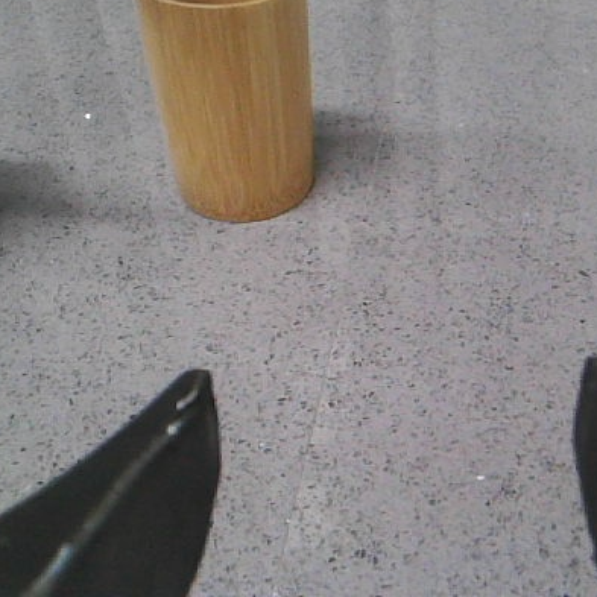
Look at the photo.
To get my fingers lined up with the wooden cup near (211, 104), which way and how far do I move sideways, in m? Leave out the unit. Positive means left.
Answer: 0.088
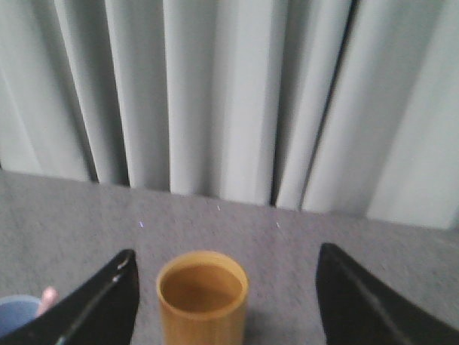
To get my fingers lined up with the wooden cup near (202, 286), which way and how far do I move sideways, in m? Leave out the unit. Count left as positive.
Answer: 0.027
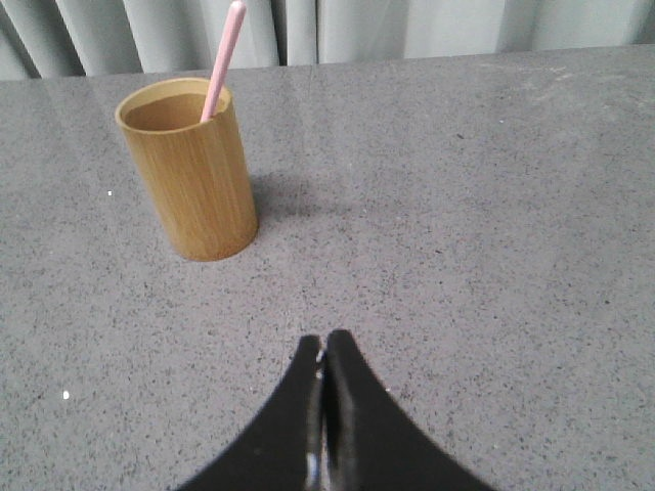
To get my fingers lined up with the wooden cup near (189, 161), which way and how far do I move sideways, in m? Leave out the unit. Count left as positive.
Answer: 0.099
